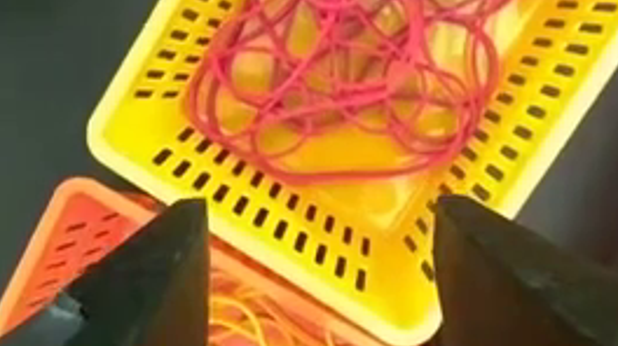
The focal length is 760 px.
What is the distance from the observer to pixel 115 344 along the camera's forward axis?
0.217 ft

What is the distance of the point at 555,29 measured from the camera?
243 mm

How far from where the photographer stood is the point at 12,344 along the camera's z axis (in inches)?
2.57

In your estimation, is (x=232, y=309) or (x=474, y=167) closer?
(x=474, y=167)

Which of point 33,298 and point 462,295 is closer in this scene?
point 462,295

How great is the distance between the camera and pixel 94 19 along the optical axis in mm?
266

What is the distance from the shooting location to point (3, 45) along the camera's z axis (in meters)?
0.27

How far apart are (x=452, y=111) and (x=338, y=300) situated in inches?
3.21

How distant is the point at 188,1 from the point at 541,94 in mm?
107

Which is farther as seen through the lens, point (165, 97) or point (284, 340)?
point (284, 340)

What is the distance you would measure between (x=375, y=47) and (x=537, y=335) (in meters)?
0.19

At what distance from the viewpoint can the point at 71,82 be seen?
0.27 metres

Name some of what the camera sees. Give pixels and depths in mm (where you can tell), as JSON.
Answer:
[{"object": "yellow basket", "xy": [193, 61], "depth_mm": 255}, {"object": "orange basket", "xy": [43, 284]}]

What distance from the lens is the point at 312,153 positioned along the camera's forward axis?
0.27 m

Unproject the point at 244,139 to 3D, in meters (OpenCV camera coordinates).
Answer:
(-0.023, -0.012, 0.264)

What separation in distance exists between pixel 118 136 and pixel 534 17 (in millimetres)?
142

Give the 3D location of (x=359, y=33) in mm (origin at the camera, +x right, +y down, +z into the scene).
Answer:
(16, -48, 258)

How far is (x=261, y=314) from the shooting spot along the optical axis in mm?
272
